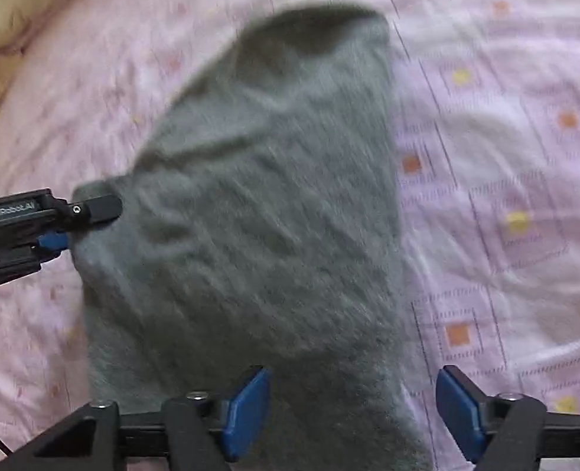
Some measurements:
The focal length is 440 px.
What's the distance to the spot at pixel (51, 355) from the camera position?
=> 36.1cm
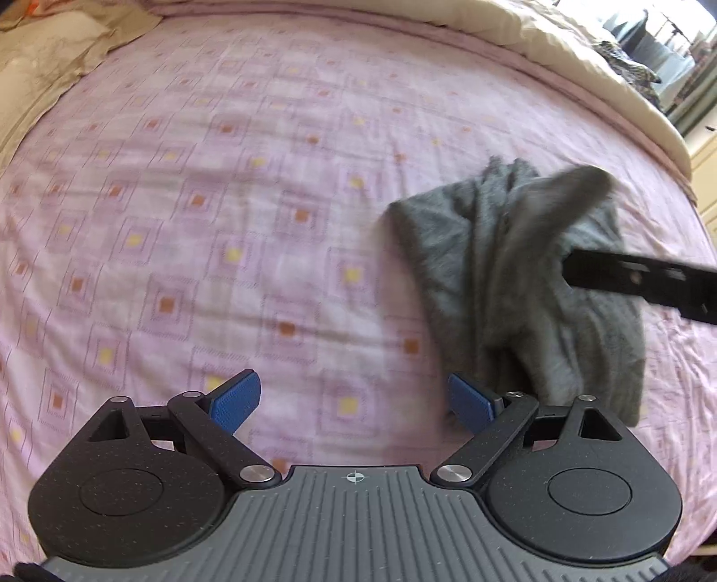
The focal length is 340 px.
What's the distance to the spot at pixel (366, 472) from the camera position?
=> 6.0cm
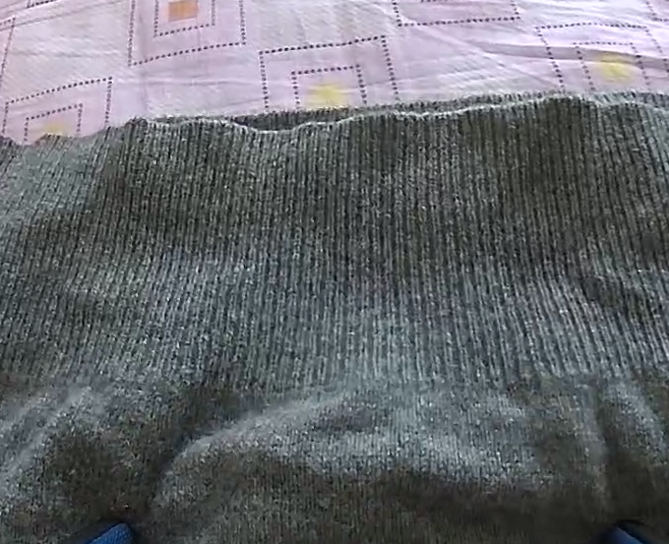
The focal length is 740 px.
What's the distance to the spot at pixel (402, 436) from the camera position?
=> 11.5cm
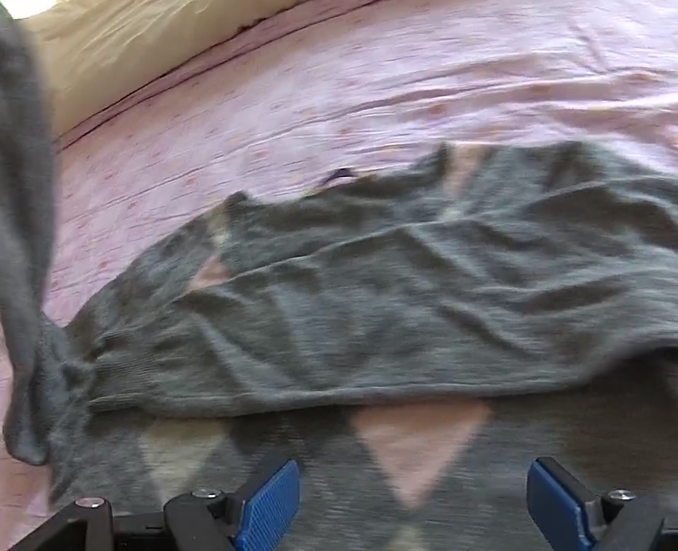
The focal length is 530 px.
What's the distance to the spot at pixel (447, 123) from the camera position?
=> 38.9cm
